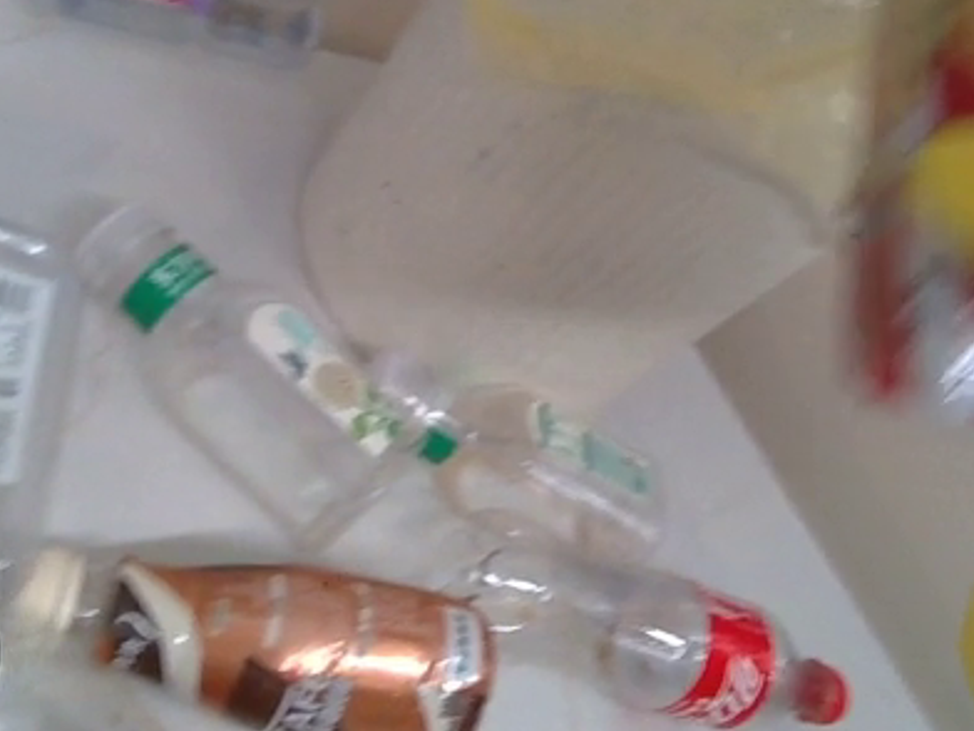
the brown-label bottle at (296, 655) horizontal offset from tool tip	left 56 mm
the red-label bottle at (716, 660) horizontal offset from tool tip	right 113 mm
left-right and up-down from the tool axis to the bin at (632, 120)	right 65 mm / down 52 mm
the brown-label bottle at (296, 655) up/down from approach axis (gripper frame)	down 188 mm
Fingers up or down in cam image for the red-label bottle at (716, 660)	down
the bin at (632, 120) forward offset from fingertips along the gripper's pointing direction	300 mm
